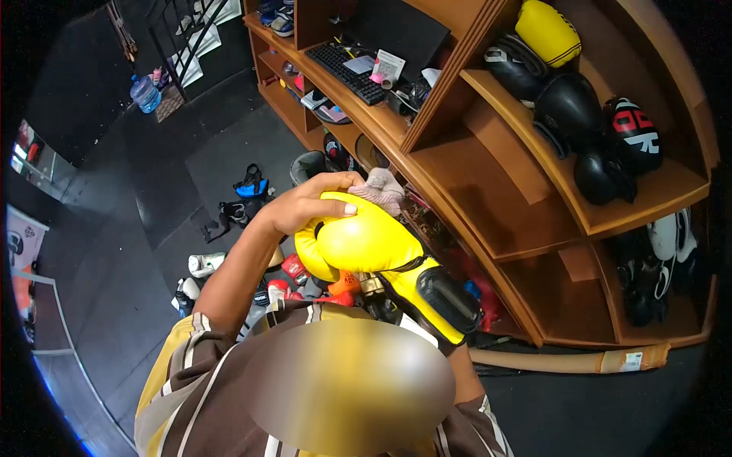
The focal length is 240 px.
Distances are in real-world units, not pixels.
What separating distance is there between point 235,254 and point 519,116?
587 mm

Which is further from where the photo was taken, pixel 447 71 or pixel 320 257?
pixel 447 71

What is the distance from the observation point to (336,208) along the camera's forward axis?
0.26m

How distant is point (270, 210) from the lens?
277 mm

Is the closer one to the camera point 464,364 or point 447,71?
point 464,364

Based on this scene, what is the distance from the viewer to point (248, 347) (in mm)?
215

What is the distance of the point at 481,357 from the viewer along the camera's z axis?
0.91 meters

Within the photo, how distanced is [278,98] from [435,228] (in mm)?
1513

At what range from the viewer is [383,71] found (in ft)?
2.59

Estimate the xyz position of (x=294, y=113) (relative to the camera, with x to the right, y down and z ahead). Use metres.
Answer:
(-0.541, -0.789, 1.530)

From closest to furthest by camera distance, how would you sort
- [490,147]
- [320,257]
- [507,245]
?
[320,257], [507,245], [490,147]

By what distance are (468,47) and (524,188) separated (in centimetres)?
69.0

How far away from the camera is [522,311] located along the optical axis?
721 millimetres

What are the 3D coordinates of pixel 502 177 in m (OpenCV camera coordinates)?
(0.539, -0.177, 0.820)

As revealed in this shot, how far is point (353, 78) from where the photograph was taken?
799 mm

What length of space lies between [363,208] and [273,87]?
6.087 feet

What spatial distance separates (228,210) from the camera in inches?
52.48

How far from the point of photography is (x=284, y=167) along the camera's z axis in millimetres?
1532

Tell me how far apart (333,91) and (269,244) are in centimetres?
77.8

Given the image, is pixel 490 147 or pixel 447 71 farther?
pixel 490 147

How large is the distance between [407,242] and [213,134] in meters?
1.99

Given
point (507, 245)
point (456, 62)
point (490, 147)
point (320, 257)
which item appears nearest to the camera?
point (320, 257)

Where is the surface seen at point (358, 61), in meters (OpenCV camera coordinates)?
(-0.045, -0.675, 0.823)
